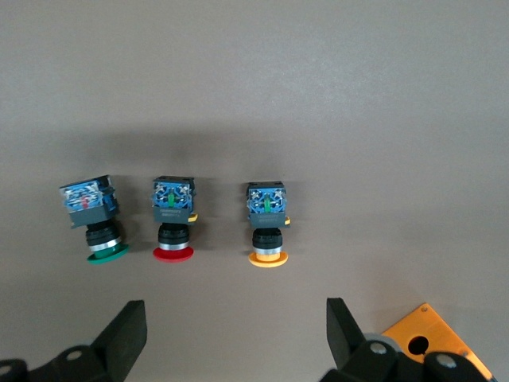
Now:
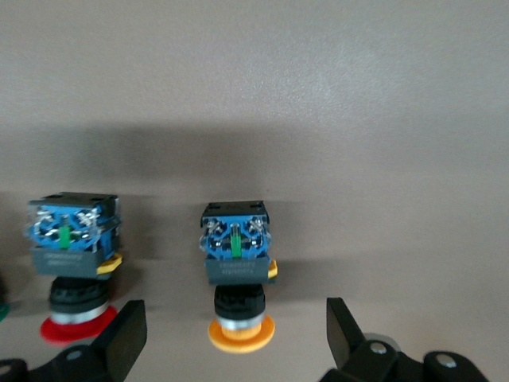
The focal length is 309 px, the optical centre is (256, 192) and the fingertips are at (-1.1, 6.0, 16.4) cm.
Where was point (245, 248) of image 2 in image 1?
[272, 207]
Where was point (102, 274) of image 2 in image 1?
[190, 222]
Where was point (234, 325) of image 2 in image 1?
[264, 252]
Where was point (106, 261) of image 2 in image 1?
[191, 215]
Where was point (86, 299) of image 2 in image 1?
[179, 237]
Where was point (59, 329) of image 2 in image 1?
[164, 253]
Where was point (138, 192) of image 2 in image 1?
[206, 176]
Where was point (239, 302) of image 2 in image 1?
[268, 238]
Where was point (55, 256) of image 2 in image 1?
[165, 211]
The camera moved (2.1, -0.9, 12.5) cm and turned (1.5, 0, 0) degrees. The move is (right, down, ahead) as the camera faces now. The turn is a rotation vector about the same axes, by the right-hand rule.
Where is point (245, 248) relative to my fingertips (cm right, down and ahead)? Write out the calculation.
Match in image 1: (272, 207)
Lens distortion: small
Without the rotation = (272, 207) rotated by (-1.5, 0, 0) degrees = (272, 215)
Parallax in y = 215 - 248 = -33 px
Pixels from centre = 215 - 192 = 23 px
Depth = (focal length * move down - pixels from centre * move ahead) / parallax = (309 * (-0.9) - 23 * 12.5) / (-33) = (-278.1 - 287.5) / (-33) = -565.6 / (-33) = 17.1 cm
Right of the camera = (x - centre x) * depth / focal length = (245 - 256) * 17.1 / 309 = -0.6 cm
Down from the camera = (y - centre y) * depth / focal length = (248 - 192) * 17.1 / 309 = 3.1 cm
From the fingertips = (right, down, depth) - fingertips = (-0.6, 3.1, 17.1) - (-1.1, 6.0, 16.4) = (0.5, -2.9, 0.7) cm
If I closed now, would that point be between the fingertips? no
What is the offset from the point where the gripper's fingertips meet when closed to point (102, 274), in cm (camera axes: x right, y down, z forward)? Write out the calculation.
Match in image 1: (190, 222)
Lens distortion: small
Without the rotation = (190, 222) rotated by (-1.5, 0, 0) degrees = (190, 230)
Parallax in x = 190 - 102 = 88 px
Pixels from centre = 190 - 256 = -66 px
Depth = (focal length * move right - pixels from centre * move ahead) / parallax = (309 * 2.1 - (-66) * 12.5) / 88 = (648.9 - (-825)) / 88 = 1473.9 / 88 = 16.7 cm
Right of the camera = (x - centre x) * depth / focal length = (102 - 256) * 16.7 / 309 = -8.3 cm
Down from the camera = (y - centre y) * depth / focal length = (274 - 192) * 16.7 / 309 = 4.4 cm
From the fingertips = (right, down, depth) - fingertips = (-8.3, 4.4, 16.7) - (-1.1, 6.0, 16.4) = (-7.2, -1.6, 0.3) cm
If I closed now, would that point be between the fingertips? no
